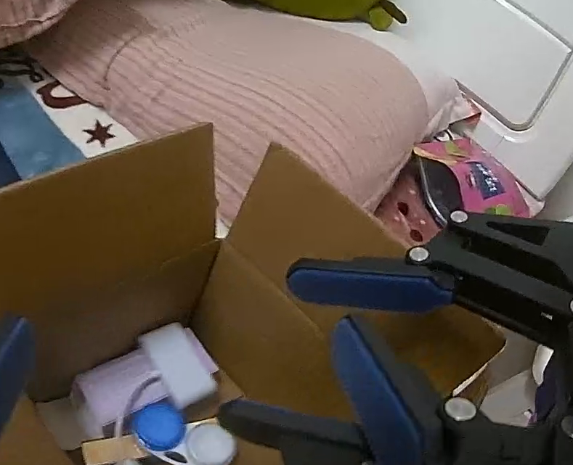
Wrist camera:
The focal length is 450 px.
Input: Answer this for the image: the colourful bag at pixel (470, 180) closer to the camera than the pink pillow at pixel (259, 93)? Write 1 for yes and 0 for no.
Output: 0
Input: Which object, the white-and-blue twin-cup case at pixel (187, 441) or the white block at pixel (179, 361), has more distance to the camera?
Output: the white block
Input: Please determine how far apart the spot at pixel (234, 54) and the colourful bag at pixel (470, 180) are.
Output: 30.2 centimetres
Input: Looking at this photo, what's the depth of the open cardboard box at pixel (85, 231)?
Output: 17.9 centimetres
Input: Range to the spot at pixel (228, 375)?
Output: 30.3 centimetres
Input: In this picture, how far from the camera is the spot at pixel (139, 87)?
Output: 42.2 centimetres
